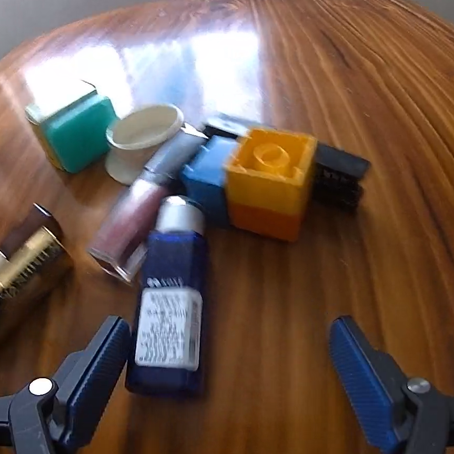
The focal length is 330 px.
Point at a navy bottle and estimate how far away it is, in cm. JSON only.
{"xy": [175, 291], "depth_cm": 12.1}
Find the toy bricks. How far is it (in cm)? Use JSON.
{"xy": [269, 187], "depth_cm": 12.7}
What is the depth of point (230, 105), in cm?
23.8
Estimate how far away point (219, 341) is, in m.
0.130
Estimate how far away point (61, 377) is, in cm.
7.7
